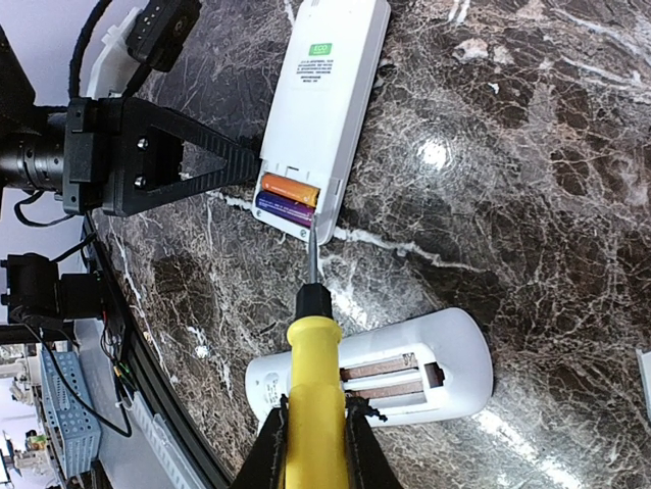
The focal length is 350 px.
Please report the distance between the lens and the spot at pixel [187, 153]. Report lengths in cm. No need to be exact. Format: JSON
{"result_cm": 28}
Estimate the distance between the camera and the spot at pixel [31, 248]. Report lengths in cm. No need to be exact. Format: JSON
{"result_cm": 49}
I'd like the distance from the camera to the spot at pixel [511, 324]. Report lengths in cm. No need to be exact. Format: JSON
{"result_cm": 12}
Find which of the spot at pixel [187, 46] and the spot at pixel [79, 460] lies farther from the camera. Format: JSON
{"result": "spot at pixel [79, 460]"}
From the camera, how far is the spot at pixel [324, 213]? Report lengths in cm. No need to be exact. Format: JSON
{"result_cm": 17}
What's the z-distance of the spot at pixel [112, 175] from the camera? Report lengths in cm. No need to be exact. Format: JSON
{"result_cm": 17}
distance the spot at pixel [187, 46] and the spot at pixel [79, 460]
Report lengths in cm. No need to be exact. Format: JSON
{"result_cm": 78}
